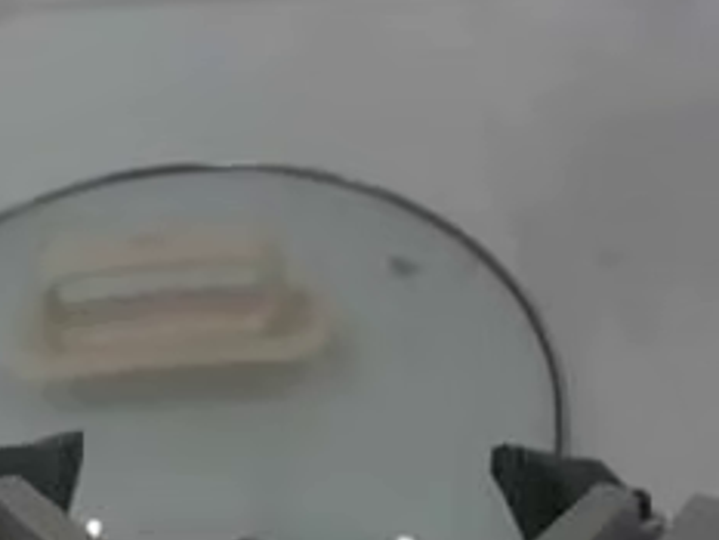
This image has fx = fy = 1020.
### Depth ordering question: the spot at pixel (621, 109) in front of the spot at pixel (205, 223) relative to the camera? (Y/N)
N.

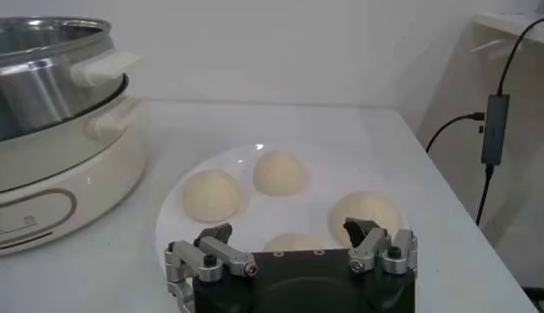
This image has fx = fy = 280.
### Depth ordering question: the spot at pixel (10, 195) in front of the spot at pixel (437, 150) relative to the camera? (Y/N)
Y.

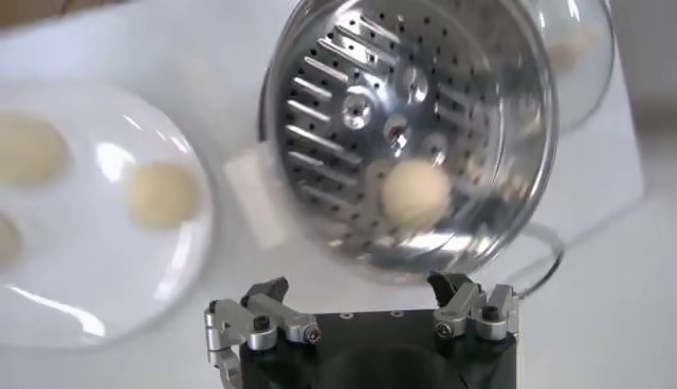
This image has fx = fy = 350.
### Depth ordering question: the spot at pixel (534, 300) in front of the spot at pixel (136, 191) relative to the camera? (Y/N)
N.

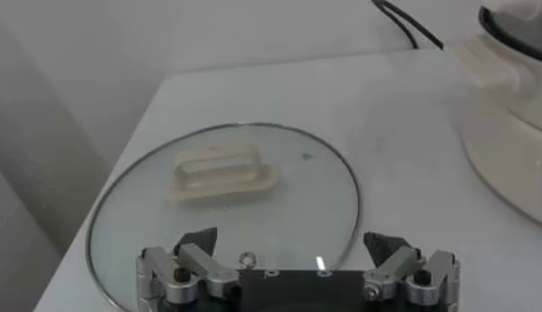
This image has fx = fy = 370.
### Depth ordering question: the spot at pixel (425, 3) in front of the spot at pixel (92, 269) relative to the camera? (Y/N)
N.

